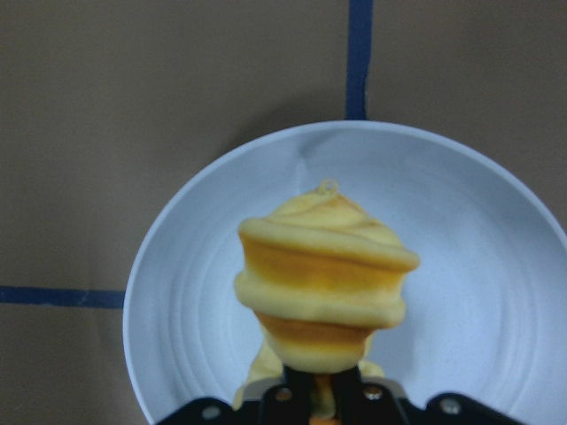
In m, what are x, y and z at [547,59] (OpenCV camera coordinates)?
(0.107, -0.063, 0.168)

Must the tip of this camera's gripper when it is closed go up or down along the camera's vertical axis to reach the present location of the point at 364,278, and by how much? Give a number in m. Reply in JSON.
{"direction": "up", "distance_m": 0.036}

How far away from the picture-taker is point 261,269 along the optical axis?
130 mm

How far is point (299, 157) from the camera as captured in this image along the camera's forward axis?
173mm

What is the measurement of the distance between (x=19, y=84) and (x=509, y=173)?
22.6 cm

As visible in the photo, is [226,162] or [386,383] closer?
[386,383]

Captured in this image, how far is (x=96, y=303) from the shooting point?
21.7 centimetres

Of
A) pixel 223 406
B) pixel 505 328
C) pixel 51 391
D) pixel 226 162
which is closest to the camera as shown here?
pixel 223 406

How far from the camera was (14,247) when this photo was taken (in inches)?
8.47

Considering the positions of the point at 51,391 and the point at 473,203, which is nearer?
the point at 473,203

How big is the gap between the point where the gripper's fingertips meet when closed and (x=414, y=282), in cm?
6.4

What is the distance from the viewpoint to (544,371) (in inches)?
7.39

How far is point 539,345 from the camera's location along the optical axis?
187 mm

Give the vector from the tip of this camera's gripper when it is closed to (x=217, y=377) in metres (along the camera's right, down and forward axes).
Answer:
(-0.047, 0.028, 0.052)

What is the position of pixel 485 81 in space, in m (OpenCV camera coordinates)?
(0.084, -0.055, 0.172)

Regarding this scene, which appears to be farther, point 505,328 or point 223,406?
point 505,328

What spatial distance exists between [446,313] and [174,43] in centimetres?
17.6

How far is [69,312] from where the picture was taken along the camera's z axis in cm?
22.0

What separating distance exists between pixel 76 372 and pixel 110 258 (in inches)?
2.86

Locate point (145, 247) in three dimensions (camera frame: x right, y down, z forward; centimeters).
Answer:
(-6.0, 1.5, 17.6)

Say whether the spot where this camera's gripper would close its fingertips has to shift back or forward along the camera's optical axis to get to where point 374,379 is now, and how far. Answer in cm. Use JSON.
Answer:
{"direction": "back", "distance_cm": 3.7}

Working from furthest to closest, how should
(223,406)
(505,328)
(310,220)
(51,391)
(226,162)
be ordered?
(51,391) > (505,328) > (226,162) > (310,220) > (223,406)

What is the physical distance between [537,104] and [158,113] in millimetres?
165

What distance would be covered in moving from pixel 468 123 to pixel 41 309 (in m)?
0.233

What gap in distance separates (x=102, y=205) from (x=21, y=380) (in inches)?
4.72

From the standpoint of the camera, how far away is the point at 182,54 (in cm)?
18.4

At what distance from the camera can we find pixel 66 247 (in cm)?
21.2
